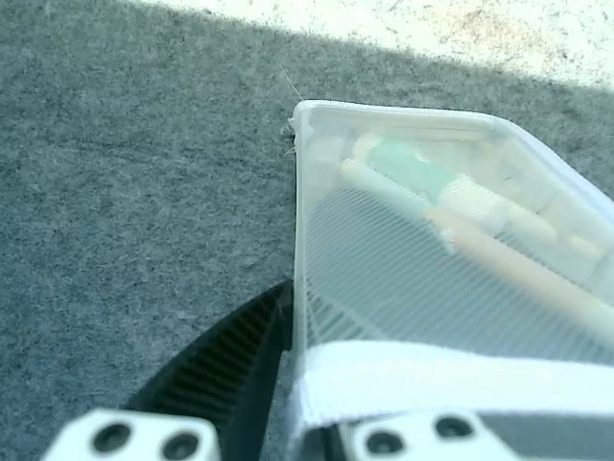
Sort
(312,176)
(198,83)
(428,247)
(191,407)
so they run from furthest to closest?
(198,83), (312,176), (428,247), (191,407)

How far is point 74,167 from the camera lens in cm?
26.7

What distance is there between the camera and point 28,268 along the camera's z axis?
0.267 meters

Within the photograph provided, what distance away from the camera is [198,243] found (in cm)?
26.4

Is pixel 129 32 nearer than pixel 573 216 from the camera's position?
No

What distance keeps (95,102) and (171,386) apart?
0.232 m

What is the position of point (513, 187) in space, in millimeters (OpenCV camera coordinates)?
(115, -23, 241)

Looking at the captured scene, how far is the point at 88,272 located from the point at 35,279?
3.3 cm

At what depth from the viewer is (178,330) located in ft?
0.865

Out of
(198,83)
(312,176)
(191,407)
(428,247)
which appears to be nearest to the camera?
(191,407)

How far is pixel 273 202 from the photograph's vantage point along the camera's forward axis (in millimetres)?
263

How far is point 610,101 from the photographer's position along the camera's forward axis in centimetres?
25.9

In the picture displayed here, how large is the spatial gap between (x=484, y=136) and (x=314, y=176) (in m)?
0.101

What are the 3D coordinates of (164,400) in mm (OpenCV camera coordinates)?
(-27, 33, 85)

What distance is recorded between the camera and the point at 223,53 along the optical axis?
0.265 m

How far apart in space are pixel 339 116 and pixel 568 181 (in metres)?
0.130

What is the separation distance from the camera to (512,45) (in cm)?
26.1

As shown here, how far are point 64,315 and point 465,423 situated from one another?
262 mm

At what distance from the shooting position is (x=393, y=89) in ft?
0.860

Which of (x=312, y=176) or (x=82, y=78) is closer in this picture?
(x=312, y=176)

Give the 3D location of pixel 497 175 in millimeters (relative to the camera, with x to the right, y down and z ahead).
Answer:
(108, -31, 245)

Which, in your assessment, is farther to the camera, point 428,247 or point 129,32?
point 129,32

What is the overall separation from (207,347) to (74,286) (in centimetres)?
20.1
